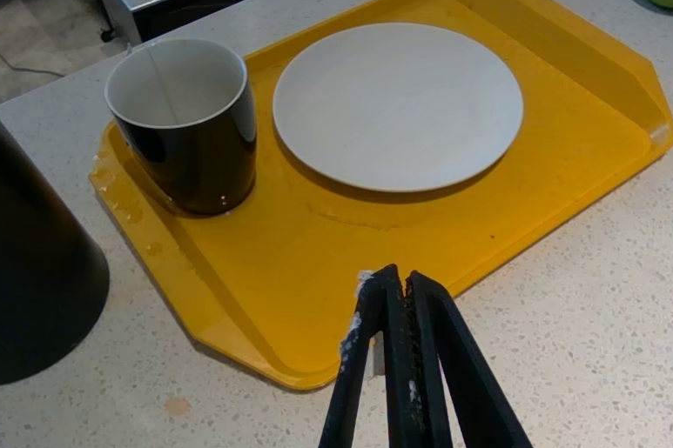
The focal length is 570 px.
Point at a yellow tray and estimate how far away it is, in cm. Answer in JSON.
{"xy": [255, 268], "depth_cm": 40.1}
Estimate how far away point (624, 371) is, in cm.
35.7
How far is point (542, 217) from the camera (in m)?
0.422
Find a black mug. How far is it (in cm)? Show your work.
Pixel: (178, 85)
Edges: (180, 39), (180, 208)
Apparent size = 208 - 39 = 169 px
Real size ≈ 11.2 cm
Distance from the camera = focal length * real size / apparent size = 570 * 11.2 / 169 = 37.8 cm
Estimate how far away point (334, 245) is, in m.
0.411
